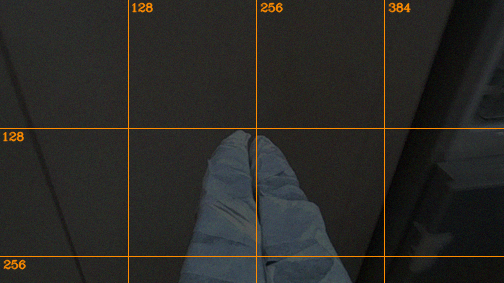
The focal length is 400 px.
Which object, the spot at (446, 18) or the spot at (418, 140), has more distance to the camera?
spot at (418, 140)
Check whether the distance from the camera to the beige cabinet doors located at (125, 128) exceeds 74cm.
no
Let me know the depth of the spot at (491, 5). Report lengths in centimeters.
45.3
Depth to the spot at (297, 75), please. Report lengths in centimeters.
44.7
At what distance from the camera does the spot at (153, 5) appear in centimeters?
36.6
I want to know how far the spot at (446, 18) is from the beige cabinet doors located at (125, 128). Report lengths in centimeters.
36.0
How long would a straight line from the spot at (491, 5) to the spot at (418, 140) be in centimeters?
18.4
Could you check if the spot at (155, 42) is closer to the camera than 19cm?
no
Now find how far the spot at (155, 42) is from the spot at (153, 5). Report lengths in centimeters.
3.5
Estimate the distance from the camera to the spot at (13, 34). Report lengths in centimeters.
34.8
